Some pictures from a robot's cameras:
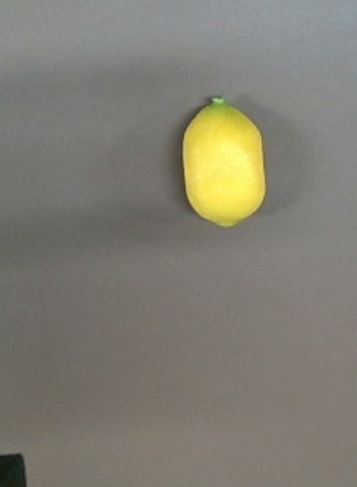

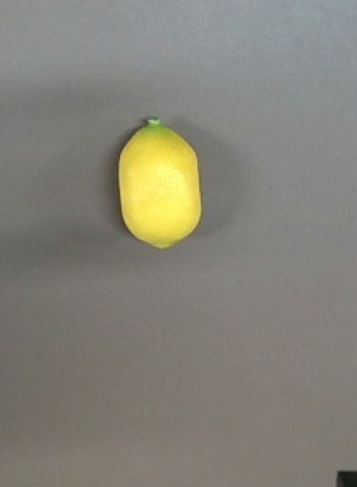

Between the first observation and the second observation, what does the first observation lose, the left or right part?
right
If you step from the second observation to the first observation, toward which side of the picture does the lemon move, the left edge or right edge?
right edge
